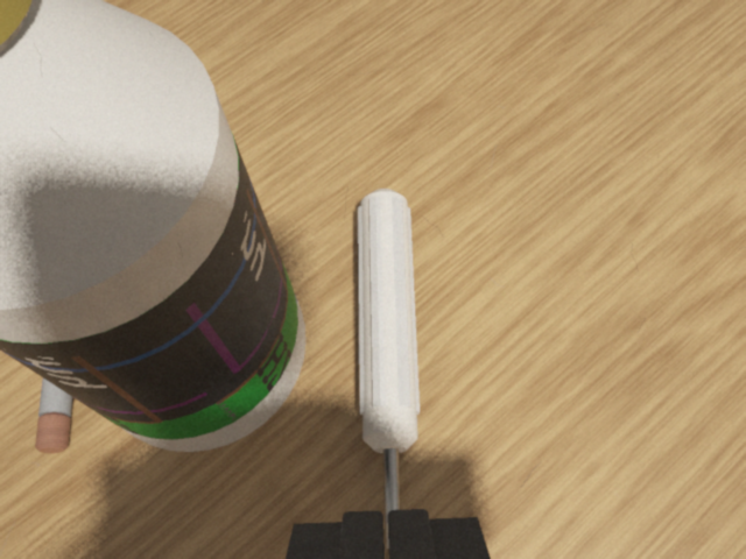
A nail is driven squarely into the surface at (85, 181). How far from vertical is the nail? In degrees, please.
Around 57°.

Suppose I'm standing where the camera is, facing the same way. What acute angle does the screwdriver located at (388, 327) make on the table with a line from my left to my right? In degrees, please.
Around 89°.

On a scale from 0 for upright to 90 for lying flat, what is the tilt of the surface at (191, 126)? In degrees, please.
Around 33°.

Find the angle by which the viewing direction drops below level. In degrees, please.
Around 64°.

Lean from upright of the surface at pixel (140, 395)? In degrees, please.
Around 0°.

